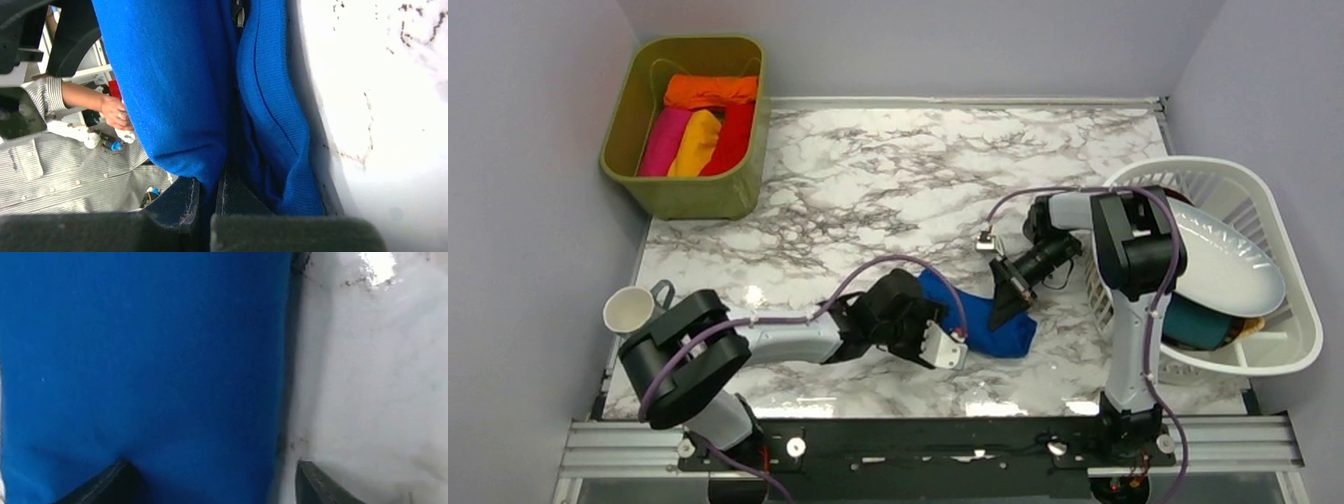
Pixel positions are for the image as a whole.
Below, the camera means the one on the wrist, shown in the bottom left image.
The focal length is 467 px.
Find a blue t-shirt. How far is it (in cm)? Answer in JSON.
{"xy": [145, 336], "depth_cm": 12.9}
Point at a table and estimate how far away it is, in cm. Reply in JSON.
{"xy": [441, 360], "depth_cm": 12.8}
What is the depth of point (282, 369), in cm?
13.9
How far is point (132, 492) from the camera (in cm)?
14.4
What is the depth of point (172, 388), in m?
0.13
